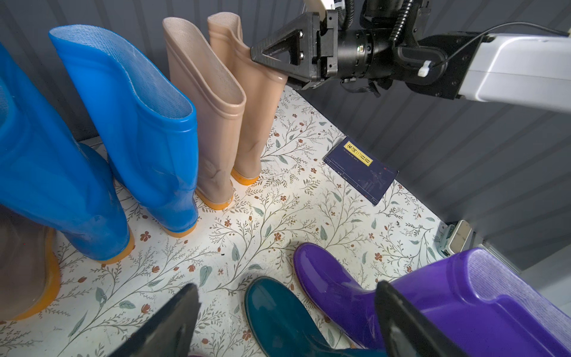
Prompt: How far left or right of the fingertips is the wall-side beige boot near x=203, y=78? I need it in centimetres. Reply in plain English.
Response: The left-right offset of the wall-side beige boot near x=203, y=78 with respect to the end effector is 8.6 cm left.

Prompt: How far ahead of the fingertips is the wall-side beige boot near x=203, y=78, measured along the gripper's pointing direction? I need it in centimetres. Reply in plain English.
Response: To be level with the wall-side beige boot near x=203, y=78, the gripper must still advance 16.9 cm.

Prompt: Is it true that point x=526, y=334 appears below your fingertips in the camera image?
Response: Yes.

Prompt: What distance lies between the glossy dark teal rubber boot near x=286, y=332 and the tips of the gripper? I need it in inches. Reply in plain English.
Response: The gap between the jaw tips and the glossy dark teal rubber boot near x=286, y=332 is about 9.4 in.

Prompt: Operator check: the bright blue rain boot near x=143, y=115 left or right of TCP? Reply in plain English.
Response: To center on the bright blue rain boot near x=143, y=115, the arm must translate left.

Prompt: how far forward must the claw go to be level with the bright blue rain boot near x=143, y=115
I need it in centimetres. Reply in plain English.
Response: Along the gripper's pointing direction, the bright blue rain boot near x=143, y=115 lies ahead of the fingertips by 11.7 cm.

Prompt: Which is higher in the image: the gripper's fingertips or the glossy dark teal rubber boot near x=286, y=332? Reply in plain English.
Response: The gripper's fingertips are higher in the image.

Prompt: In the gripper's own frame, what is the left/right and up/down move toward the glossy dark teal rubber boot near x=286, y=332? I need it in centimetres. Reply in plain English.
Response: In the gripper frame, pointing the fingers straight at the glossy dark teal rubber boot near x=286, y=332 calls for a shift of 0.2 cm right and 21.9 cm down.

